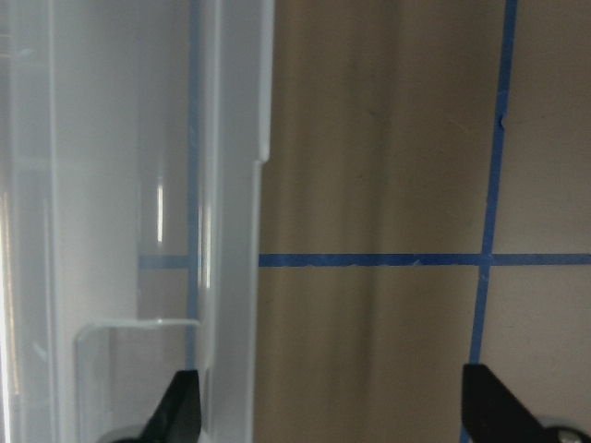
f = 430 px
[INFO] further back: point x=530, y=296 or point x=90, y=278: point x=530, y=296
[INFO] point x=521, y=127 distance from viewpoint (inches): 13.5
[INFO] depth at point x=419, y=84 (inches): 12.7
